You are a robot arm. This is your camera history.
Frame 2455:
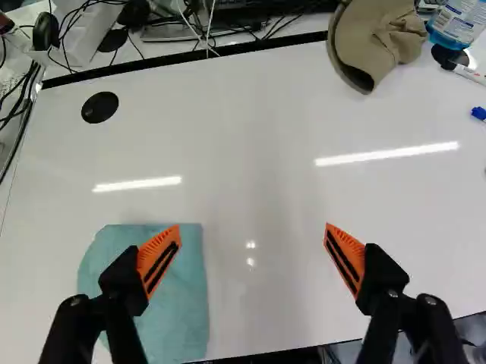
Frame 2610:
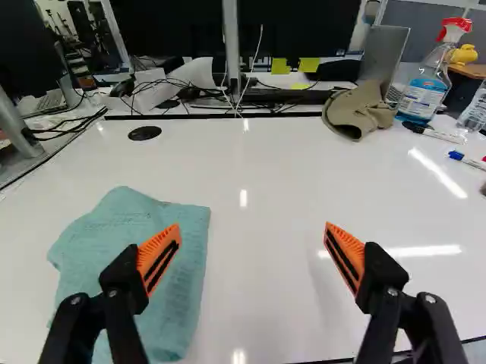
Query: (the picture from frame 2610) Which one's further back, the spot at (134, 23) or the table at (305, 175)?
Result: Farther: the spot at (134, 23)
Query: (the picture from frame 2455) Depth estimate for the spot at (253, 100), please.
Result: It's about 393 millimeters away.
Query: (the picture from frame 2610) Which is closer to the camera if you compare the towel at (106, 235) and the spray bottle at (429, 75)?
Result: It's the towel.
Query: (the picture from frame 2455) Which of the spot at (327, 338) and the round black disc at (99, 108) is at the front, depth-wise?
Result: The spot at (327, 338) is the nearer one.
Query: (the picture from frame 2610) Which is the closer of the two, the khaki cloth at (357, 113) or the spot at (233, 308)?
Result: The spot at (233, 308) is closer to the camera.
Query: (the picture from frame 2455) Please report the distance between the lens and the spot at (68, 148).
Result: I'd estimate 385 millimeters.
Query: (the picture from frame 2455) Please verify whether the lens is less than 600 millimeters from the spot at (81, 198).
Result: yes
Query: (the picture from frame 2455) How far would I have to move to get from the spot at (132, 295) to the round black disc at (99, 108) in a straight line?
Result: About 479 millimeters, straight-line.
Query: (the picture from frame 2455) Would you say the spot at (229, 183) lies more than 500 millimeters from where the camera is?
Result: no
